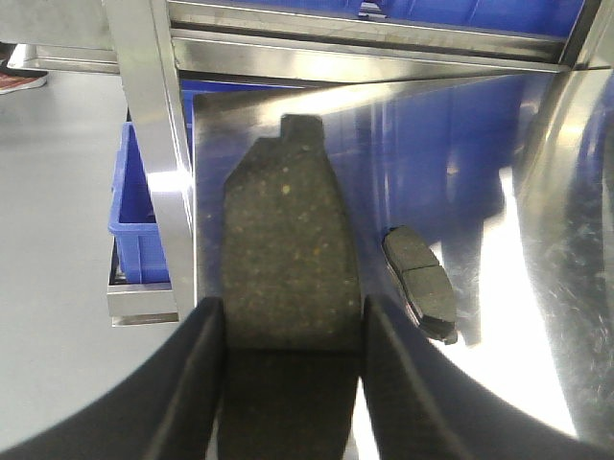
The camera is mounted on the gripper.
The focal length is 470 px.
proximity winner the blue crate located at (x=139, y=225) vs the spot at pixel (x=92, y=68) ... the spot at pixel (x=92, y=68)
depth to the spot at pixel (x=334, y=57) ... 60.8 cm
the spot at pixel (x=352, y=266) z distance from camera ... 11.0 cm
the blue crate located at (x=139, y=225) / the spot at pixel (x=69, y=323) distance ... 57.3 cm
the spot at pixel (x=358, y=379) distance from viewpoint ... 11.2 cm
